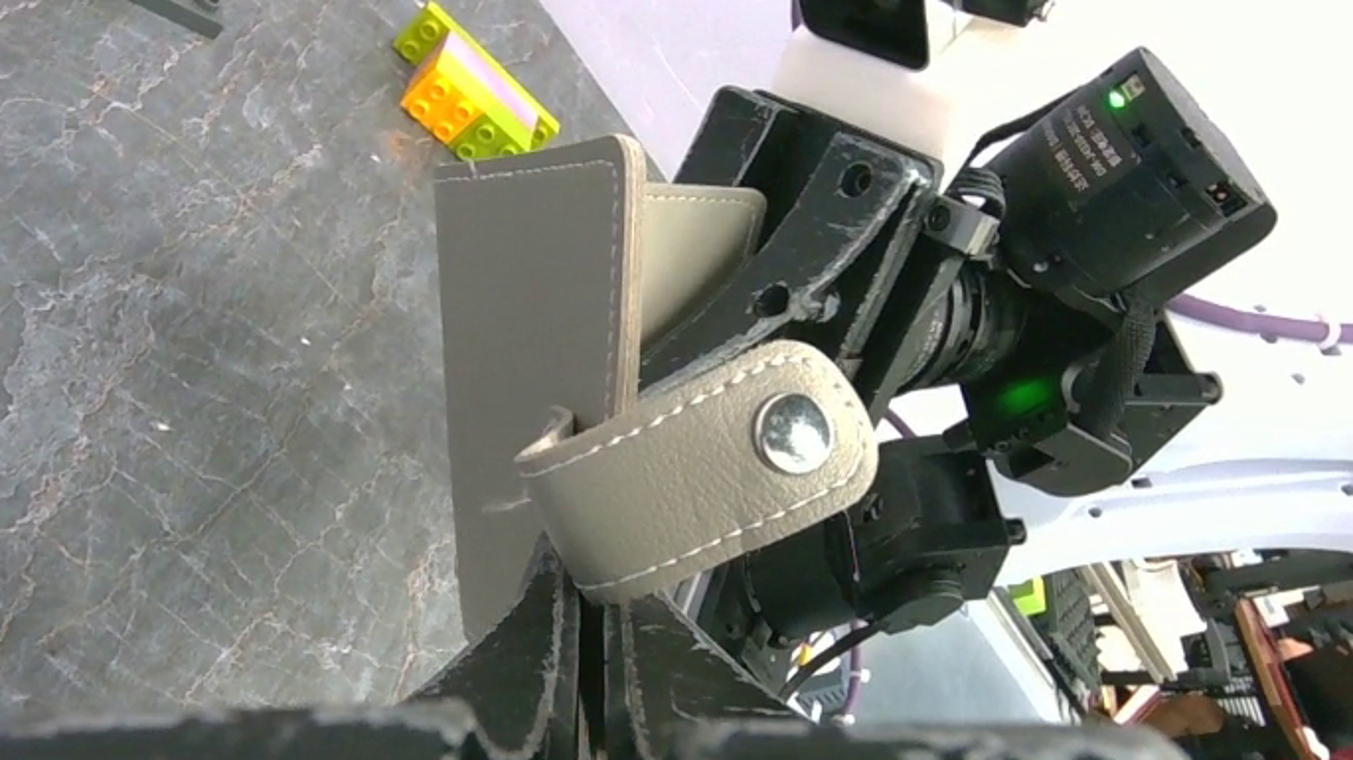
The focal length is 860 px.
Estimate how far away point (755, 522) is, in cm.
10.2
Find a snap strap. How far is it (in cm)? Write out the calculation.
Position in the image: (706, 472)
Edges: (548, 534), (857, 404)
Size in pixels = sqrt((857 - 548)**2 + (534 - 404)**2) = 335 px
Physical size ~ 4.1 cm
Depth = focal length * physical size / size in pixels = 860 * 4.1 / 335 = 10.5 cm
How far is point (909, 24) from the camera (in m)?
0.202
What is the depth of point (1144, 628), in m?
1.277
